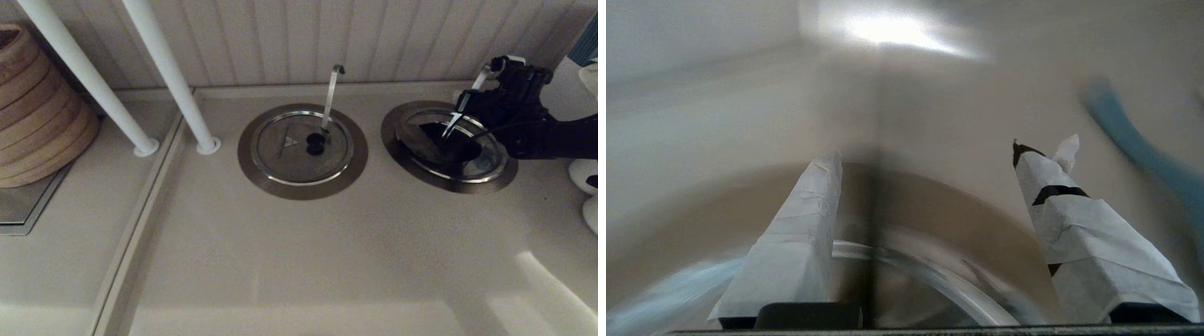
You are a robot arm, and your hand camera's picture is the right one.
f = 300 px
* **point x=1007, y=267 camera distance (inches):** 6
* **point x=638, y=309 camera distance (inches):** 5
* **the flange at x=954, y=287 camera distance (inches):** 6
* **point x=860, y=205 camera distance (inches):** 7
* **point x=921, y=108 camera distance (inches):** 8
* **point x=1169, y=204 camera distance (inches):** 7
